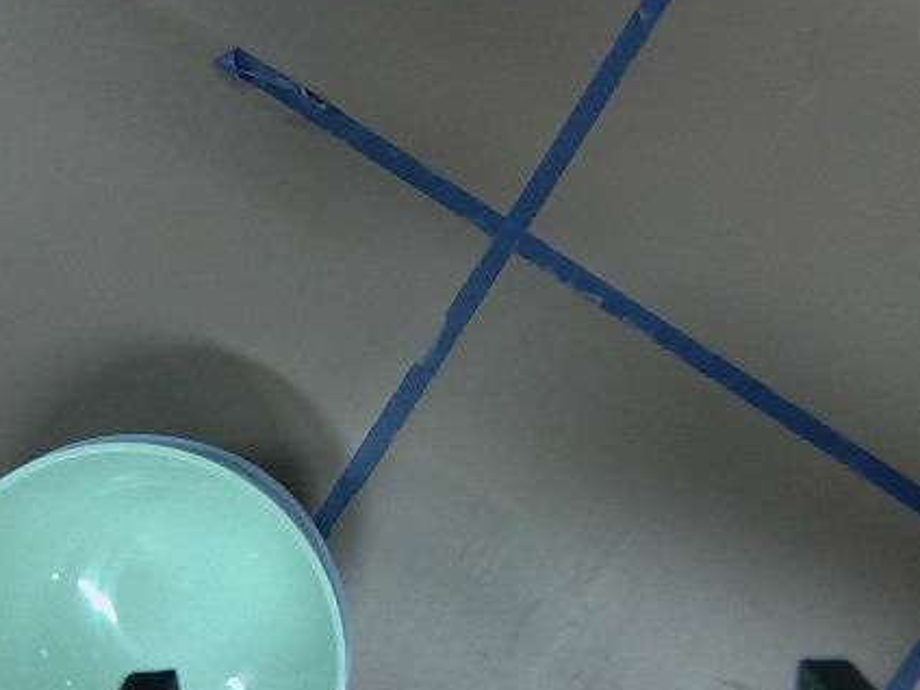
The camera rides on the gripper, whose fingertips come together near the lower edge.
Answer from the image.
Sideways distance, fingertips to the green bowl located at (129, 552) in inches? A rough figure will do.
About 5 inches left, I think.
How far must the jaws travel forward to reach the level of the green bowl in inches? A rough figure will do.
10 inches forward.
